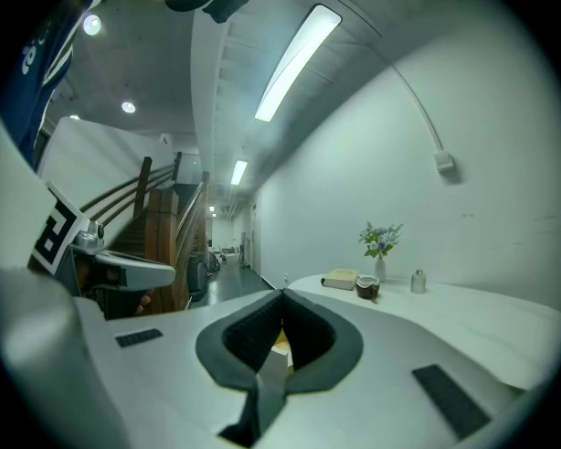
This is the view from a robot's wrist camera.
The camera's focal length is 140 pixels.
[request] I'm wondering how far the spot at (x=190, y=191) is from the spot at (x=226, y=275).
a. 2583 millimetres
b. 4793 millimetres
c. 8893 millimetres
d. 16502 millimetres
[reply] a
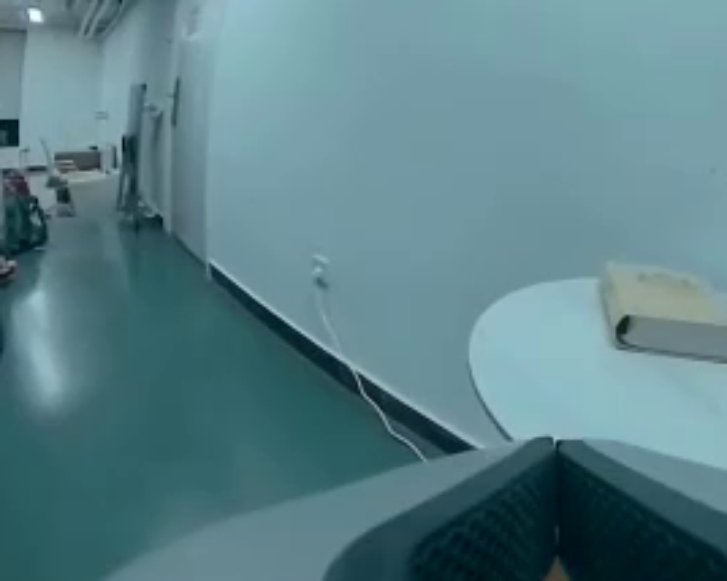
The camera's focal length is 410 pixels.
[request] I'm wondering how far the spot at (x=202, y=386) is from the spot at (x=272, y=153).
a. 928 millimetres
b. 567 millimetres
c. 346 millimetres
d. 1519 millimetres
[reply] a
